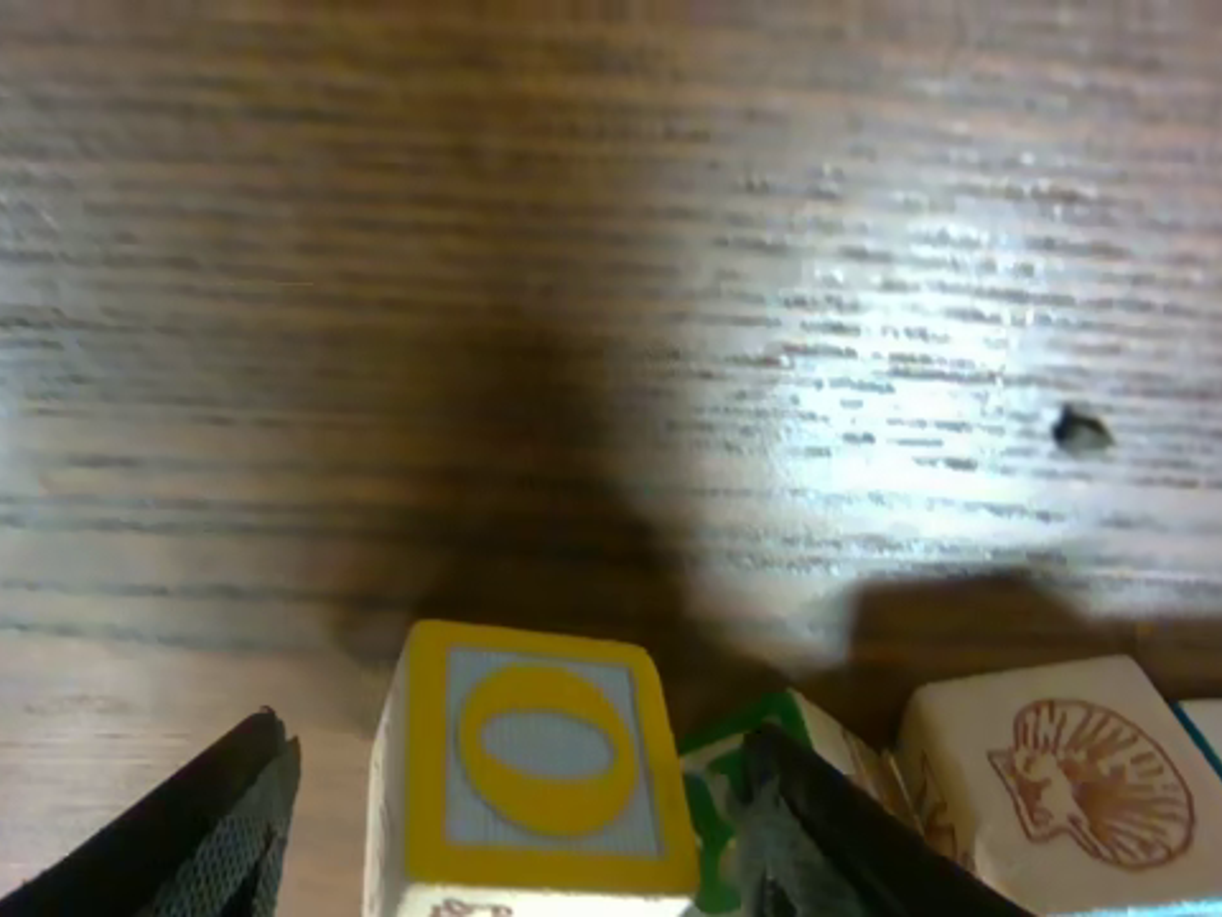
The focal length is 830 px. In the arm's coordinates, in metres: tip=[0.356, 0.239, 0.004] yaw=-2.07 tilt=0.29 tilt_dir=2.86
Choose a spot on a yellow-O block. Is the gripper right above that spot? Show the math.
Yellow-O block: pixel (530, 739)
Going straight down, the gripper lands at: (502, 669)
Gap right in the picture ≈ 0.002 m
Gap up in the picture ≈ 0.013 m (measured in the arm's xy plane; from this camera angle, the point appears below the landing spot)
Picture right, in the arm's axes = (cos(yaw), sin(yaw)) = (cos(-2.07), sin(-2.07)) = (-0.479, -0.878)
Picture up, in the arm's axes = (-sin(yaw), cos(yaw)) = (0.878, -0.479)
Move = gap right × picture right + gap up × picture up = 0.002 × (-0.479, -0.878) + 0.013 × (0.878, -0.479) = (0.010, -0.008) m
Target = tip + move = (0.356, 0.239) + (0.010, -0.008) = (0.366, 0.231) m
Distance to move = √(0.010² + (-0.008)²) = 0.013 m
Lined up (within 0.02 m)? 0.013 < 0.02, so yes
